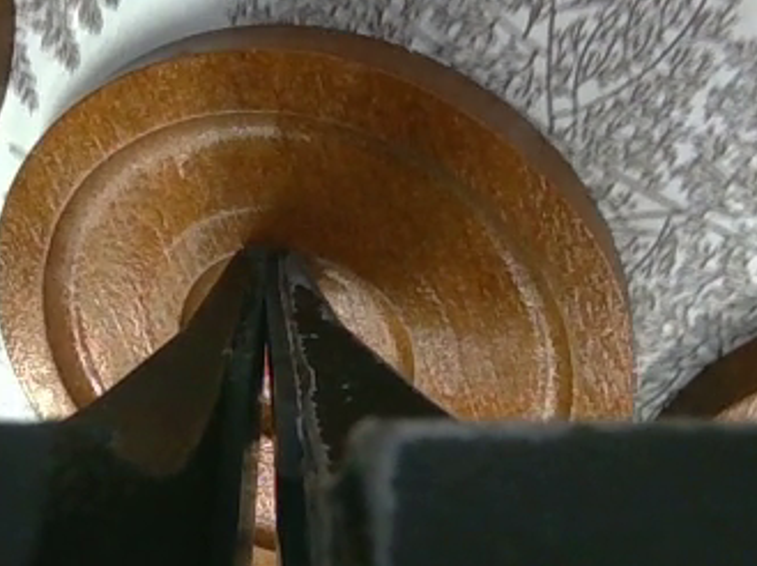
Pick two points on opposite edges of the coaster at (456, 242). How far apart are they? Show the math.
Physical size ≈ 9.6 cm
Opposite edges: (1, 221), (604, 224)
Size in the image = √((604 - 1)² + (224 - 221)²) = 603 px
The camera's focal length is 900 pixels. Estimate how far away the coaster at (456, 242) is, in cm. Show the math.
Distance = focal length × physical size / size in the image = 900 × 9.6 / 603 = 14.3 cm
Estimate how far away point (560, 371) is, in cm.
13.6
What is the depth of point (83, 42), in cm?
14.9
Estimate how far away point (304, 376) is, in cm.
9.1
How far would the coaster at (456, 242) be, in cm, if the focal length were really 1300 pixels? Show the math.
Distance = focal length × physical size / size in the image = 1300 × 9.6 / 603 = 20.7 cm
